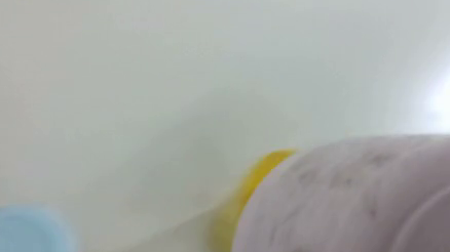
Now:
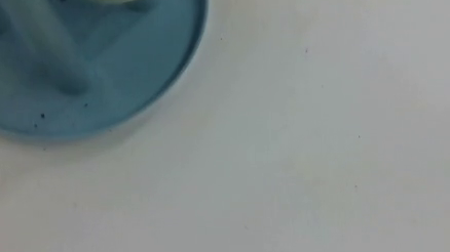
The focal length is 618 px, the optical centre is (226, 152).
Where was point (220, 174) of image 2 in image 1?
out of view
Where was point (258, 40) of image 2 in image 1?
out of view
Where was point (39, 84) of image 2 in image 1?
out of view
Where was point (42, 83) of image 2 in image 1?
out of view
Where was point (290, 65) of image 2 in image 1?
out of view
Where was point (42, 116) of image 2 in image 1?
out of view
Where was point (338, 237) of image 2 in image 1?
out of view
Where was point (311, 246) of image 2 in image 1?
out of view
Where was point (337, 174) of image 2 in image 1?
out of view
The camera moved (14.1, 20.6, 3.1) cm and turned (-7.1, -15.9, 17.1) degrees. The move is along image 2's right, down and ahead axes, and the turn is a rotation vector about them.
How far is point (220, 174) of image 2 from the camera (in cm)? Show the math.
Same point in image 1: out of view, so can't triangulate
Estimated depth ~ 37.3 cm
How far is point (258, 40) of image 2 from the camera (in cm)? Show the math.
Same point in image 1: out of view, so can't triangulate
Estimated depth ~ 40.1 cm
